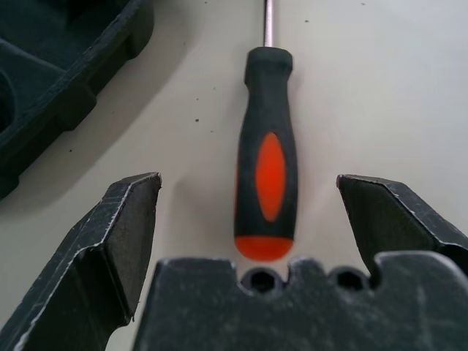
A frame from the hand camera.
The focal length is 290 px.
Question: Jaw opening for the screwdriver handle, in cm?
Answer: 2 centimeters.

